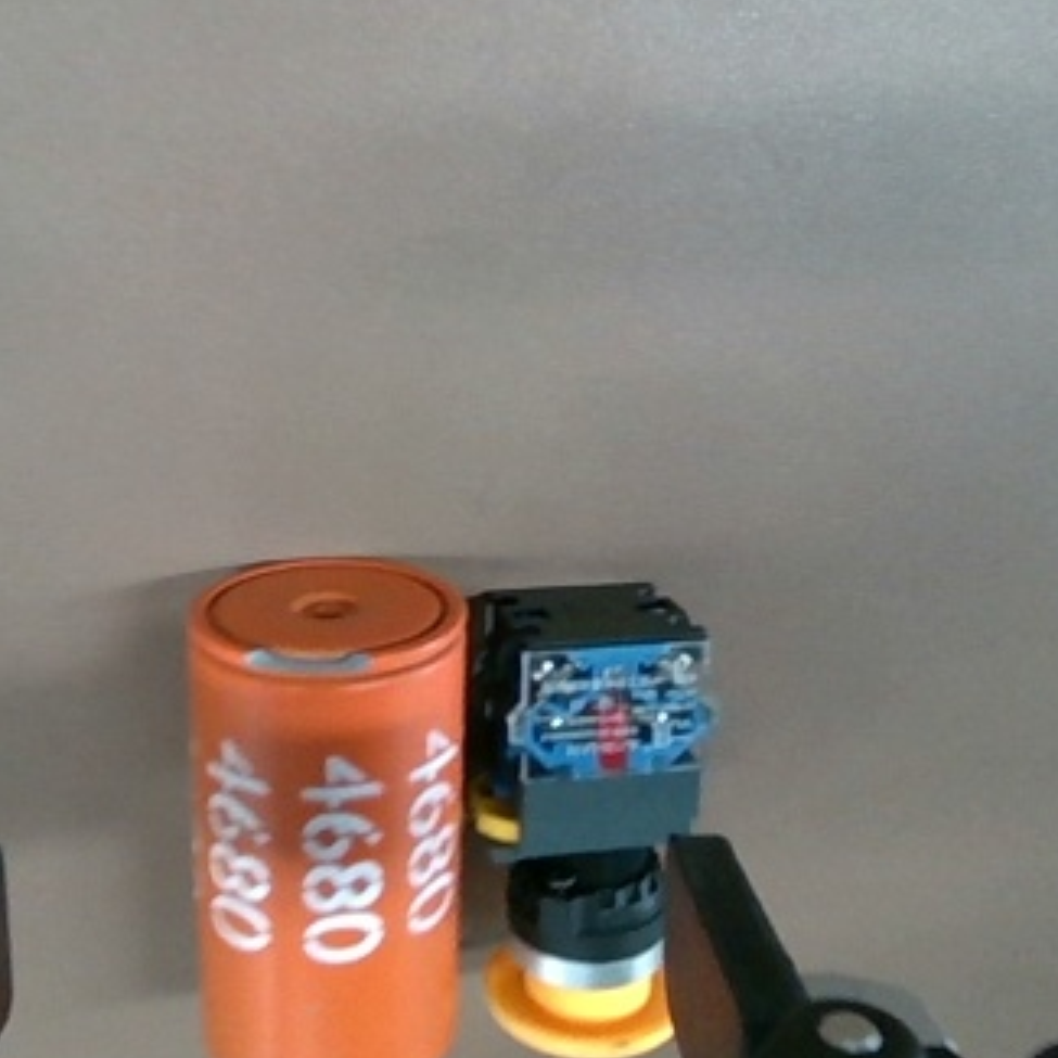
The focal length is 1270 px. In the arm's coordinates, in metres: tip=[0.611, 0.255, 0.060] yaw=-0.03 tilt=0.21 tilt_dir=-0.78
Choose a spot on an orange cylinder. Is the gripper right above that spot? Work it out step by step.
Orange cylinder: pixel (327, 659)
Spot straight below the gripper: (322, 770)
Error right in the picture ≈ 0.002 m
Error up in the picture ≈ 0.015 m
Picture right, in the arm's axes = (cos(yaw), sin(yaw)) = (cos(-0.03), sin(-0.03)) = (1.000, -0.030)
Picture up, in the arm's axes = (-sin(yaw), cos(yaw)) = (0.030, 1.000)
Move = error right × picture right + error up × picture up = 0.002 × (1.000, -0.030) + 0.015 × (0.030, 1.000) = (0.002, 0.015) m
Target = tip + move = (0.611, 0.255) + (0.002, 0.015) = (0.613, 0.270) m
Distance to move = √(0.002² + 0.015²) = 0.015 m
Lined up (within 0.02 m)? 0.015 < 0.02, so yes
